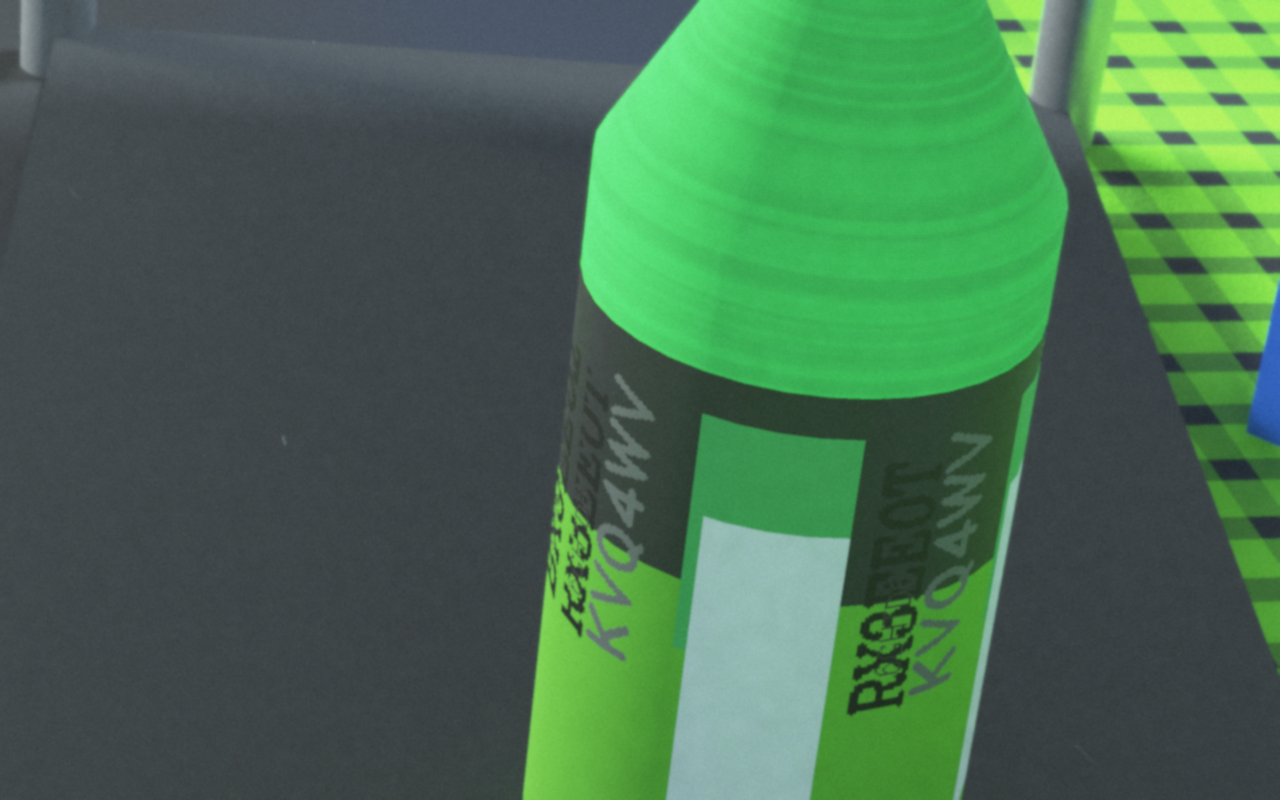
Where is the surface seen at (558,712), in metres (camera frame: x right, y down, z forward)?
(-0.012, 0.046, 0.520)

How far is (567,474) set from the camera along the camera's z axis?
507 mm

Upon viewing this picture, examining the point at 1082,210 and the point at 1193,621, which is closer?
the point at 1193,621

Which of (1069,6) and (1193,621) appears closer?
(1193,621)

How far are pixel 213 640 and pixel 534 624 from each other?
0.184 ft

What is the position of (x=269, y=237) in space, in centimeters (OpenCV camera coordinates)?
(-7.7, -3.4, 73.2)

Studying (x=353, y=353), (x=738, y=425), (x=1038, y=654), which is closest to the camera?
(x=738, y=425)

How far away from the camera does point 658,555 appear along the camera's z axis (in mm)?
492

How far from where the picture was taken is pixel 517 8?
0.878 metres

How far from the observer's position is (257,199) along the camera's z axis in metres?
0.747

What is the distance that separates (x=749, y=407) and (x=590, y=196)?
0.132 feet

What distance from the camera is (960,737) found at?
520mm

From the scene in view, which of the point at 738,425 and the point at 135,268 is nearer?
the point at 738,425

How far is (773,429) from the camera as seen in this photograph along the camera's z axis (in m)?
0.475

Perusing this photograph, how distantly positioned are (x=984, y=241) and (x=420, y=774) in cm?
15.4

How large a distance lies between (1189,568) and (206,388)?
0.620 feet

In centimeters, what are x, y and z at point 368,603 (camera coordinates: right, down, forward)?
(-4.7, 3.5, 61.5)

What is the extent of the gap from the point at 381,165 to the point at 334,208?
0.025 m

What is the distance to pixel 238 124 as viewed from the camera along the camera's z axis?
2.553ft

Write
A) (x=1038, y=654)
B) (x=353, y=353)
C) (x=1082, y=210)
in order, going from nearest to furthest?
(x=1038, y=654) < (x=353, y=353) < (x=1082, y=210)

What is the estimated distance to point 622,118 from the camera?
48.6 cm

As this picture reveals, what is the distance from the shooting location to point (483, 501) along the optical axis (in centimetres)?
64.9

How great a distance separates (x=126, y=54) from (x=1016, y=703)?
0.977 feet
